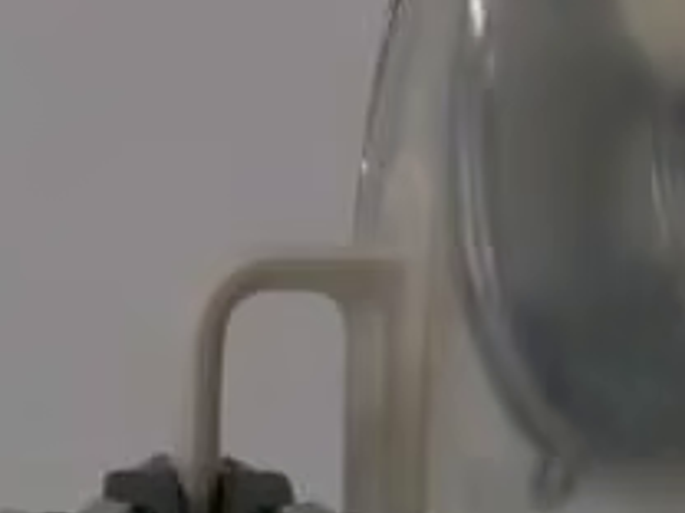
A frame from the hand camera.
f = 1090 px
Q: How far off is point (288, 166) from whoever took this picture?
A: approximately 0.54 m
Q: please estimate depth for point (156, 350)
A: approximately 0.51 m
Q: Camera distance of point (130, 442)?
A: approximately 0.50 m
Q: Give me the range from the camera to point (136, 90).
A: approximately 0.52 m
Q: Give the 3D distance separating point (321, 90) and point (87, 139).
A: approximately 0.12 m
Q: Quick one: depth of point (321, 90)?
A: approximately 0.55 m
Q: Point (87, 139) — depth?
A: approximately 0.51 m
